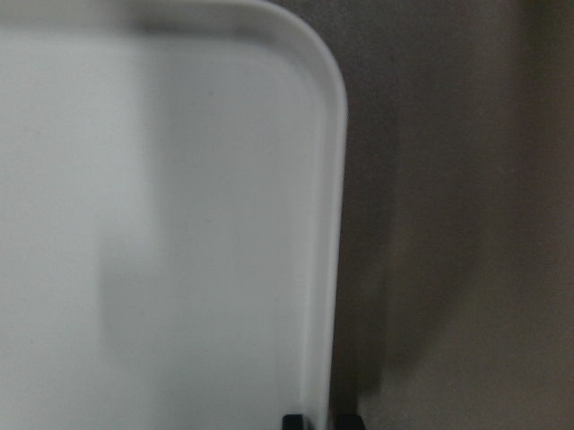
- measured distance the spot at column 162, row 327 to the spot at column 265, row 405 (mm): 48
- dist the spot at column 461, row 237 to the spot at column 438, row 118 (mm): 43
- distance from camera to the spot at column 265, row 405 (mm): 153
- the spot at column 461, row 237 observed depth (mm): 149
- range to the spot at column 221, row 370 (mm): 151
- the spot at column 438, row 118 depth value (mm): 144
